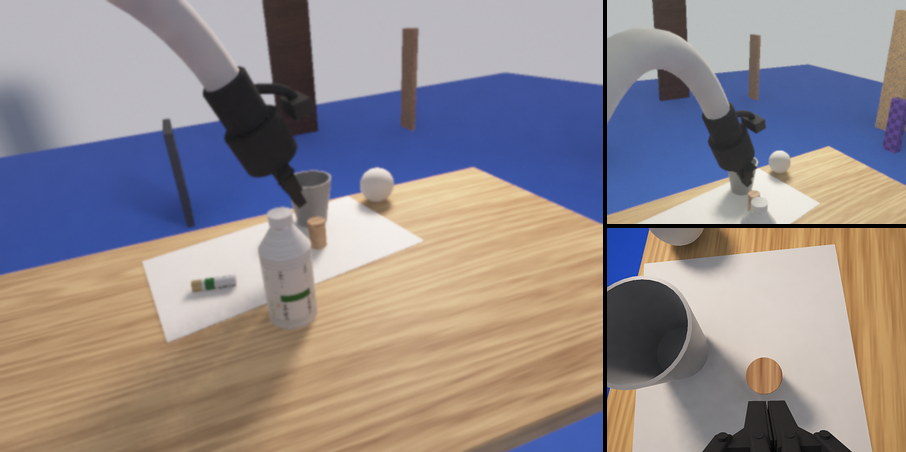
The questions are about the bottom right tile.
the cylinder at pixel x=764, y=375 depth estimate (millimeters):
175
depth difference (point x=612, y=237 farther than point x=650, y=349) (millimeters):
943
the cylinder at pixel x=764, y=375 to the cup at pixel x=651, y=334 dist (millimeters):
125
point x=825, y=425 depth (from camera) (millimeters):
206
range to the cup at pixel x=651, y=334 (millimeters):
218
depth to point x=804, y=314 (millimeters):
234
front-most of point x=897, y=411, point x=634, y=261:
point x=897, y=411
camera-to-point x=607, y=347 distance (millimeters):
172
